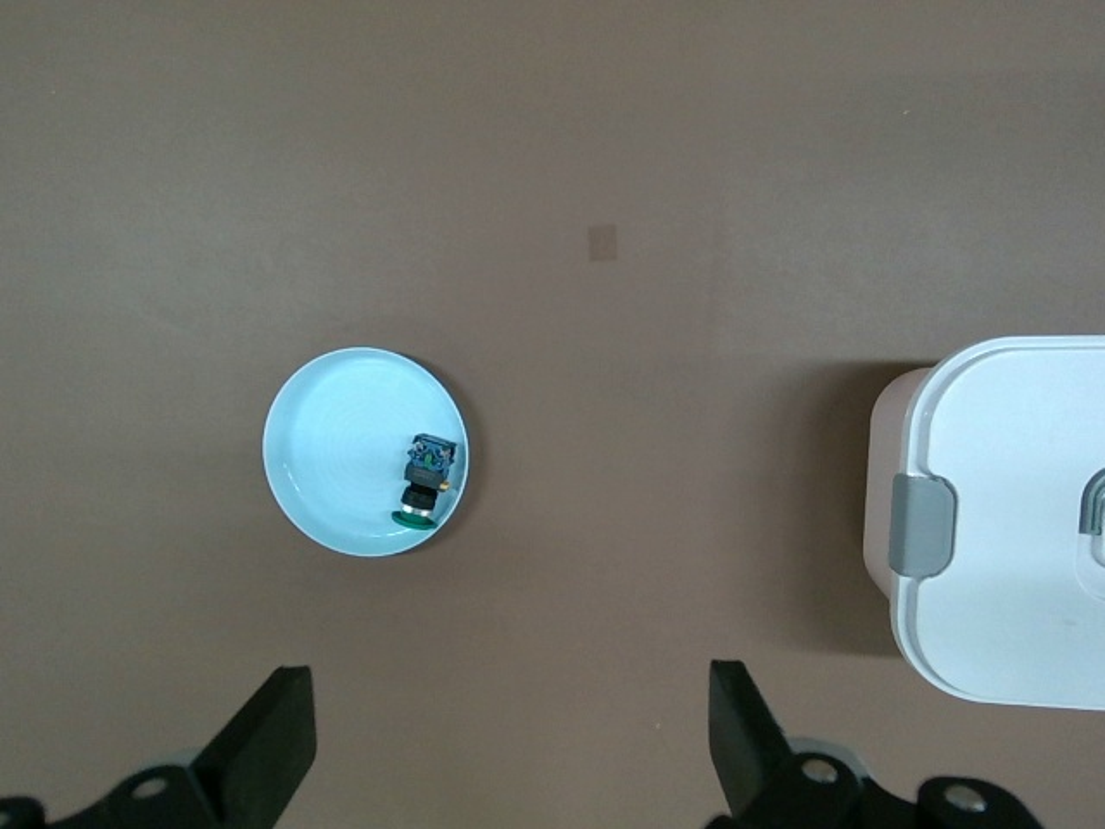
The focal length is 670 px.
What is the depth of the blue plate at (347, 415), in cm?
59.6
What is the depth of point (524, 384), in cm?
58.6
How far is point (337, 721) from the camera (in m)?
0.633
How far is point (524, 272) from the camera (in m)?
0.577
